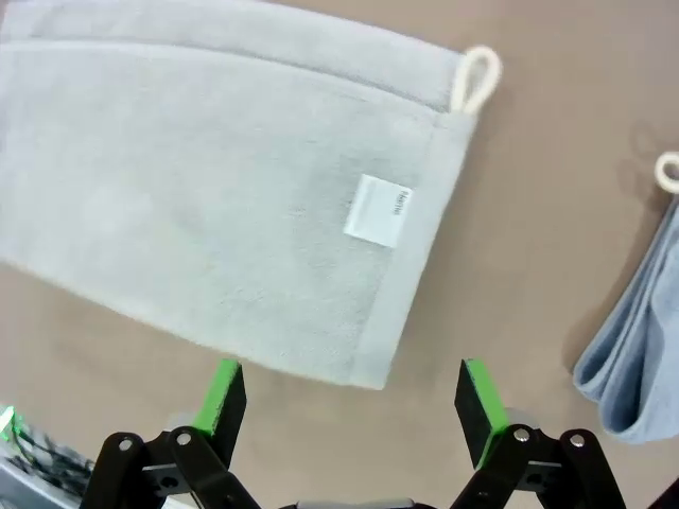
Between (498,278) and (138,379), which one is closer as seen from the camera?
(498,278)

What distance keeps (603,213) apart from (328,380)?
19.5cm

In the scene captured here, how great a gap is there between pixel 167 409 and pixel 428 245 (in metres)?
0.22

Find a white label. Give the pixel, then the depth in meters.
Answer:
(376, 210), 0.194 meters

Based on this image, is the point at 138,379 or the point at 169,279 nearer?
the point at 169,279

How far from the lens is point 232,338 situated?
0.747ft

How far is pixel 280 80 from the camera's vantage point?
0.17 m

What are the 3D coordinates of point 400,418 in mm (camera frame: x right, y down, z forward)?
(41, 106, 243)

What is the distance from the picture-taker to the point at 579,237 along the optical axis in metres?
0.19

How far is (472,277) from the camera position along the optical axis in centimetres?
20.4

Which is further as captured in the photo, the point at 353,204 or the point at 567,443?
the point at 353,204

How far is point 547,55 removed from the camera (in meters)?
0.16

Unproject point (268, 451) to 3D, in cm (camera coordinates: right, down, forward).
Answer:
(-5.4, 14.4, 26.4)

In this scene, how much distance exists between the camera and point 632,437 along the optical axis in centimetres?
16.9

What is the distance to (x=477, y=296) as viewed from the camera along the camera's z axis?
20.8cm

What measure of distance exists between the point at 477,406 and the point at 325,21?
17.8 cm

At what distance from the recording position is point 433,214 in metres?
0.19

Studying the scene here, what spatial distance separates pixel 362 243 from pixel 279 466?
193 mm
